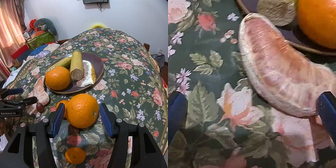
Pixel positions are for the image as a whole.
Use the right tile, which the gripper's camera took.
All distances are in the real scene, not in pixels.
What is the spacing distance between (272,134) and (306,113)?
0.029 metres

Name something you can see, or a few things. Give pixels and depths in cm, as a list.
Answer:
- peeled pink pomelo segment [280, 70]: 12.2 cm

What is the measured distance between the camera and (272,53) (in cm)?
12.3

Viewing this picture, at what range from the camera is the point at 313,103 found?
123 mm

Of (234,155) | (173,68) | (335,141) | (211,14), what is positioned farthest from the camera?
(211,14)

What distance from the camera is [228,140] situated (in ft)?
0.401

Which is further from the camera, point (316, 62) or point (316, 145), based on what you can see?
point (316, 62)

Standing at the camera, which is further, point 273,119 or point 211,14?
point 211,14

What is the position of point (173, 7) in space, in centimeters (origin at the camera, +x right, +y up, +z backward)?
(-8.3, 7.6, -15.8)

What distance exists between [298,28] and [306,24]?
0.028 m

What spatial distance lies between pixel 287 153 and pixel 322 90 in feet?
0.173

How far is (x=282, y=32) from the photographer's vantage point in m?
0.155

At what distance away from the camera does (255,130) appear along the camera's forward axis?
0.420 feet

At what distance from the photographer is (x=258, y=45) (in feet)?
0.406

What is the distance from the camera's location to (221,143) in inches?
4.76

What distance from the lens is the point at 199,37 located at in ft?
0.493

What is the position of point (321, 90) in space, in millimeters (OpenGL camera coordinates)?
(52, -6, -124)
